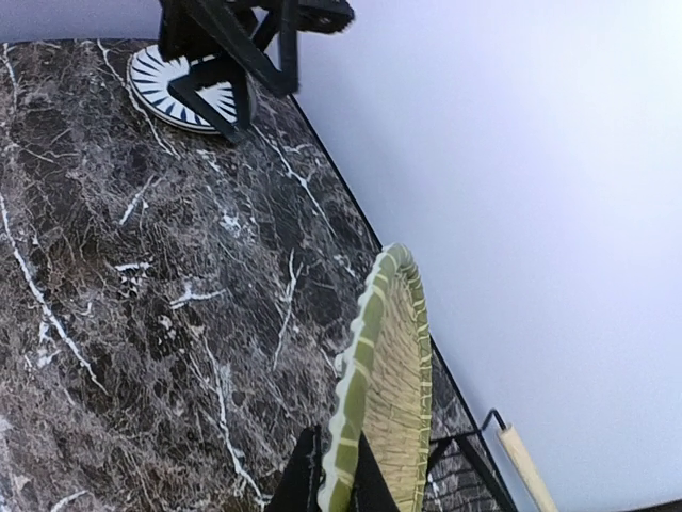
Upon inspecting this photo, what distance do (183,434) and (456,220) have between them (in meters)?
0.467

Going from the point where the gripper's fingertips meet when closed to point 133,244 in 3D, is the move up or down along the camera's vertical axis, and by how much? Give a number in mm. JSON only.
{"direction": "up", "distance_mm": 65}

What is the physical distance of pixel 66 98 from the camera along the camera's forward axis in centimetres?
37.5

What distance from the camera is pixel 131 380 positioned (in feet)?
0.991

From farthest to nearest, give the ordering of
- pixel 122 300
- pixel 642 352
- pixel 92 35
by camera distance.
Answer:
pixel 92 35
pixel 642 352
pixel 122 300

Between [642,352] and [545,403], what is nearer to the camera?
[642,352]

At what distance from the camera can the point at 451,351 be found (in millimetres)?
593

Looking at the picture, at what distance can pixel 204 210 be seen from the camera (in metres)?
0.439

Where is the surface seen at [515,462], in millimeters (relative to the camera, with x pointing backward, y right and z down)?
(-280, 176, 196)

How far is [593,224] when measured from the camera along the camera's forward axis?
39.7 centimetres

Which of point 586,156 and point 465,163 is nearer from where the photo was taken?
point 586,156

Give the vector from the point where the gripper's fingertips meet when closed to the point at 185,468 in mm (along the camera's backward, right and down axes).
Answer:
(-198, -139, 152)

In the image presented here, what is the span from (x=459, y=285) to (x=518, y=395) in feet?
0.703

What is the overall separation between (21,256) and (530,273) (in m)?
0.634

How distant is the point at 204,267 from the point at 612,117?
1.773ft

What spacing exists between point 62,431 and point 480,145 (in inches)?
23.83

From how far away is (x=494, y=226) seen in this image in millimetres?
497

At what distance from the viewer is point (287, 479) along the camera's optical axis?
67 mm

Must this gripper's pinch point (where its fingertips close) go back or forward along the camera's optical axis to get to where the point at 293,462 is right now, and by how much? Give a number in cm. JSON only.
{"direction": "back", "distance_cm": 2.0}

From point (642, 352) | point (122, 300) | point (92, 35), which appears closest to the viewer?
point (122, 300)

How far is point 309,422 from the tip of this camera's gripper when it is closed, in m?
0.332

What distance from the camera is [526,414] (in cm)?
51.5

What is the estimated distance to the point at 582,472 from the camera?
451mm

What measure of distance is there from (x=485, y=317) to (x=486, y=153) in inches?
9.93

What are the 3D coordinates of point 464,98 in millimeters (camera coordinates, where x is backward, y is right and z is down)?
(-477, 196, -231)

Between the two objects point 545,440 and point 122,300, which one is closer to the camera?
point 122,300

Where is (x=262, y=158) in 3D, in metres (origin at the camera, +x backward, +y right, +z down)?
(-0.544, -0.105, -0.152)
